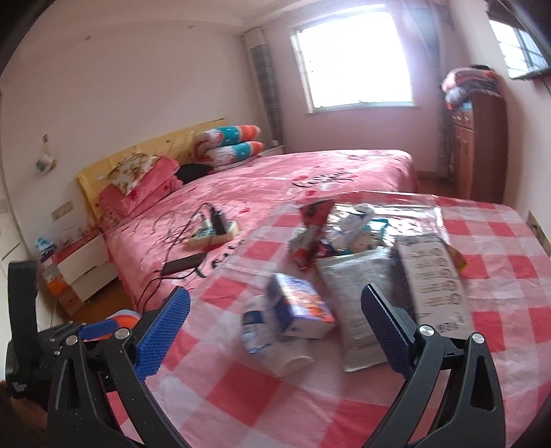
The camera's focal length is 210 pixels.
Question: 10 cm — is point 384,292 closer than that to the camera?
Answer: Nope.

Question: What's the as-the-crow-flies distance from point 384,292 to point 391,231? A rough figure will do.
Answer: ~18 cm.

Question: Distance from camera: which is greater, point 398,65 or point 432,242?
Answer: Point 398,65.

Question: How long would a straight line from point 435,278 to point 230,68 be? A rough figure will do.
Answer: ~333 cm.

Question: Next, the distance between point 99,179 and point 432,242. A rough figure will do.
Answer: ~222 cm.

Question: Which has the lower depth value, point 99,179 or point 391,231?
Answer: Point 391,231.

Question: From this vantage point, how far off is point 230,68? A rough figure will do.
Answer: ~236 cm.

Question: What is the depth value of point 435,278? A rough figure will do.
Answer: ~15 cm.

